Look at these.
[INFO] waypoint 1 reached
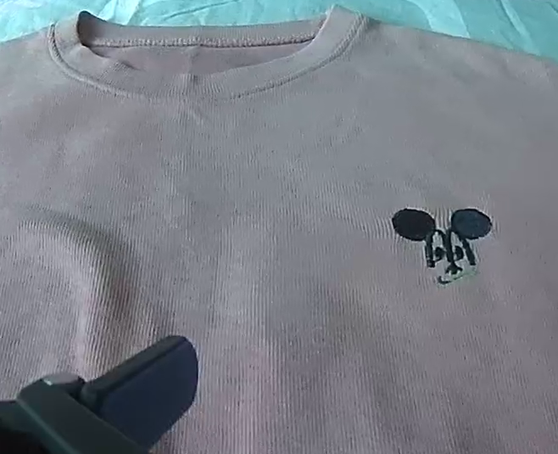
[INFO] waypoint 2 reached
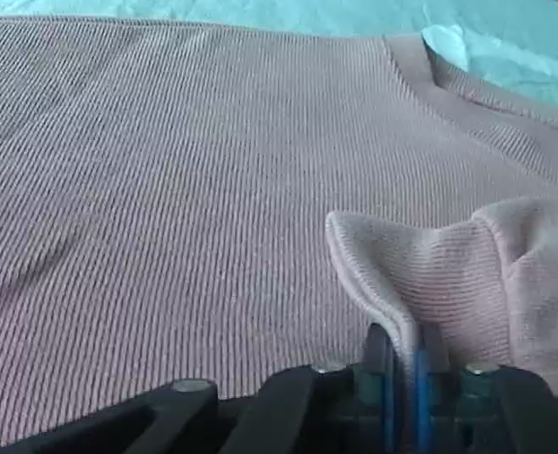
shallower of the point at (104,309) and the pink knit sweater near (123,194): point at (104,309)
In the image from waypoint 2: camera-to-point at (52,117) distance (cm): 18.3
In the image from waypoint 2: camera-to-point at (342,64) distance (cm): 25.2
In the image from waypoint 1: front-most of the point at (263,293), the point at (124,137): point at (263,293)
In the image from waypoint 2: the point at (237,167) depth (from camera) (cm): 18.9
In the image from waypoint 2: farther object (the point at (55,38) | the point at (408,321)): point at (55,38)
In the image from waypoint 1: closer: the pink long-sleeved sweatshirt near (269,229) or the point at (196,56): pink long-sleeved sweatshirt near (269,229)
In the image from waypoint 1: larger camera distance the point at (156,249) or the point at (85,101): point at (85,101)
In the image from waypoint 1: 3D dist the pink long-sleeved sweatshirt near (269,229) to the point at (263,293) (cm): 3.4
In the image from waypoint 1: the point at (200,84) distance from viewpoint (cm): 35.4
